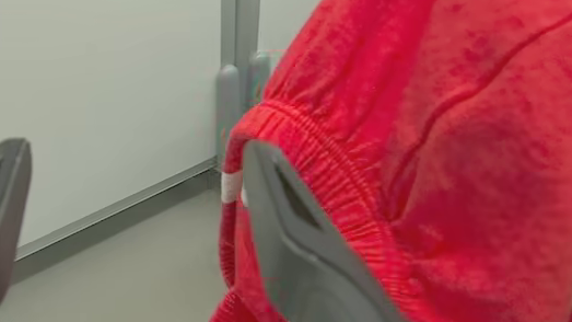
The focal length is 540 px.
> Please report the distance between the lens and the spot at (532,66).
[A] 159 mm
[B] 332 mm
[A]
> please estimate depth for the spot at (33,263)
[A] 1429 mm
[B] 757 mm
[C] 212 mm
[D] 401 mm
[B]
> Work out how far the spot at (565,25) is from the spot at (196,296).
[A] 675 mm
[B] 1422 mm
[A]
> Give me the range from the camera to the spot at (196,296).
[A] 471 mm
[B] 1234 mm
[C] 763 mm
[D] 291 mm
[C]
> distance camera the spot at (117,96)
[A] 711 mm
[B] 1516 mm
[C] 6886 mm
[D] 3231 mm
[A]
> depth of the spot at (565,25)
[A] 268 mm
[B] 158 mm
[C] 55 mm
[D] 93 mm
[B]
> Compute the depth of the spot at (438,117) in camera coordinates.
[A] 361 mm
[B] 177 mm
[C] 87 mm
[B]
